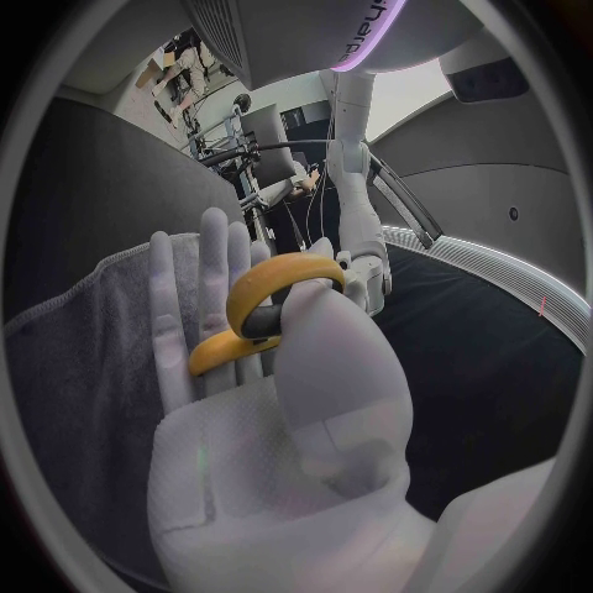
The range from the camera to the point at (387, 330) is 115.8 centimeters.
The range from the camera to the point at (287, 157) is 113.7 centimeters.
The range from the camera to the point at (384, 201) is 194.8 centimeters.
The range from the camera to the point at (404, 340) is 101.5 centimeters.
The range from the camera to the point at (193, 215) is 26.1 centimeters.
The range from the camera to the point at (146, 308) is 12.4 centimeters.
